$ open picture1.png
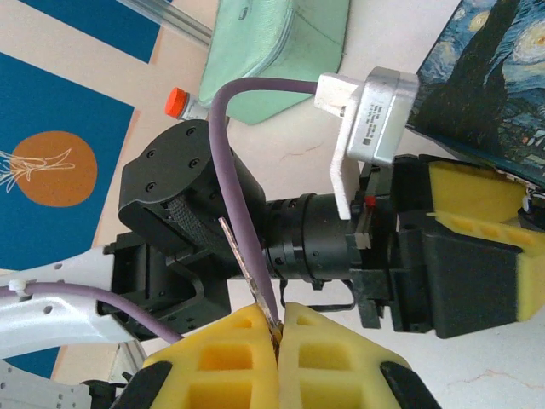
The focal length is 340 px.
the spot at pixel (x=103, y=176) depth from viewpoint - 75.0 centimeters
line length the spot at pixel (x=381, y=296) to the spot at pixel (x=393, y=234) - 3.1 centimeters
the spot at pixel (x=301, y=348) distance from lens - 7.1 centimeters
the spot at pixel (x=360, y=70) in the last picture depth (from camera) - 37.6 centimeters
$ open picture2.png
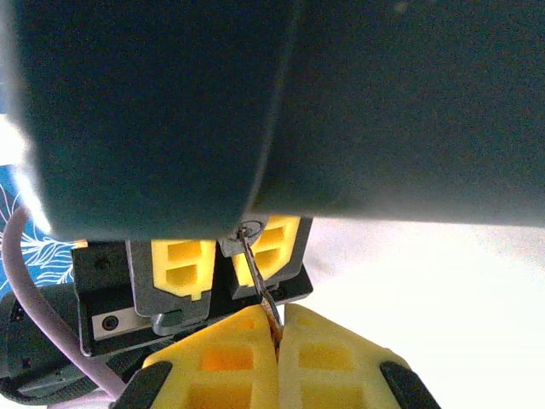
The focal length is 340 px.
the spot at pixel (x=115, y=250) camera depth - 13.9 centimeters
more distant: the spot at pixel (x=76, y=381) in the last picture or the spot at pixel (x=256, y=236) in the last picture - the spot at pixel (x=76, y=381) in the last picture
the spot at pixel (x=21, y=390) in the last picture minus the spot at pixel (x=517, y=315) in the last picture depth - 7.7 centimeters
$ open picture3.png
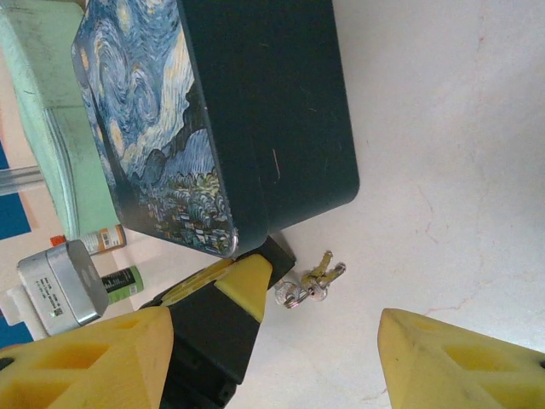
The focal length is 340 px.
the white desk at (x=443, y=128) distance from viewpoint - 12.4 centimeters
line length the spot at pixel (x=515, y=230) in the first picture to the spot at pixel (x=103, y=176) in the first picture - 77.9 centimeters
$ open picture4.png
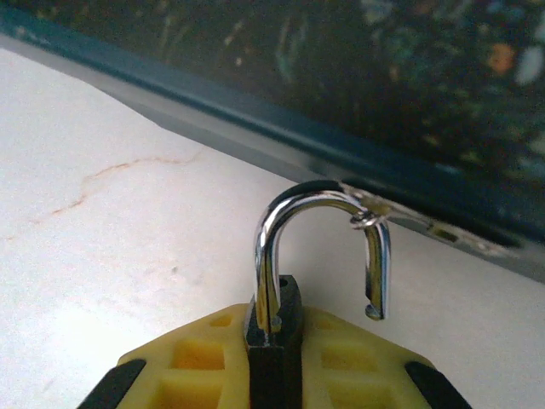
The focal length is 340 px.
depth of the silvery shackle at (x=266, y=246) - 6.8 centimeters
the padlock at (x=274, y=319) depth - 7.1 centimeters
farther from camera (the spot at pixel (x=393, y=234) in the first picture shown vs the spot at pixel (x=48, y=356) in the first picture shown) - the spot at pixel (x=48, y=356) in the first picture shown
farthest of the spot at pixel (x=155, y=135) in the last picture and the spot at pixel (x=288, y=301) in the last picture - the spot at pixel (x=155, y=135) in the last picture
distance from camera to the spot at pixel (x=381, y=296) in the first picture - 16.3 centimeters
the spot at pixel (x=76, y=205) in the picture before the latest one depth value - 39.6 centimeters
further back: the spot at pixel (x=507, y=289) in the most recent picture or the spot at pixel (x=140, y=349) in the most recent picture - the spot at pixel (x=507, y=289) in the most recent picture
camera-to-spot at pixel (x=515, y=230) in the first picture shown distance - 14.3 centimeters
